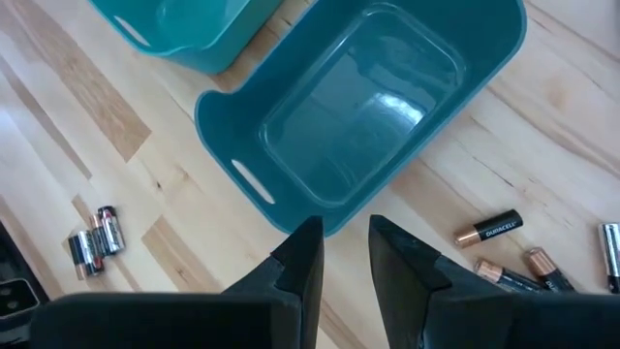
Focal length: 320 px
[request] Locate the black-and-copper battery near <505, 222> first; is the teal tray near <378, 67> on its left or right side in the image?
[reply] left
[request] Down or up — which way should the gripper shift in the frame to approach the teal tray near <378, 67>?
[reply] up
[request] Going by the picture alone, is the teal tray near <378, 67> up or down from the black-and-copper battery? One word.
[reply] up
